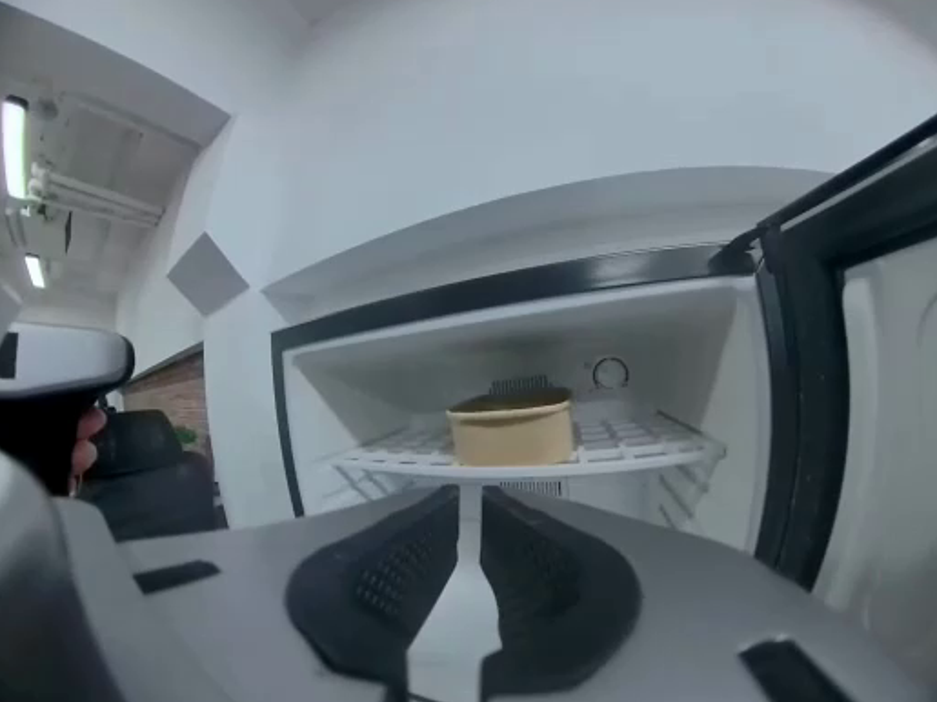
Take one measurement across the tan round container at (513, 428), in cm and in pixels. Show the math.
Real size ≈ 9.4 cm
Opposite edges: (451, 432), (571, 425)
Size in the image = √((571 − 451)² + (432 − 425)²) = 120 px
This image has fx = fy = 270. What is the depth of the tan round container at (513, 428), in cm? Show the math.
Distance from the camera = focal length × real size ÷ size in the image = 270 × 9.4 ÷ 120 = 21.1 cm
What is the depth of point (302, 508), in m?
0.23
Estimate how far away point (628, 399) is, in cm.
31.7
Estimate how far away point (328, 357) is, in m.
0.24
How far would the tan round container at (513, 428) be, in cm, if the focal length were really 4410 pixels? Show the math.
Distance from the camera = focal length × real size ÷ size in the image = 4410 × 9.4 ÷ 120 = 345.4 cm
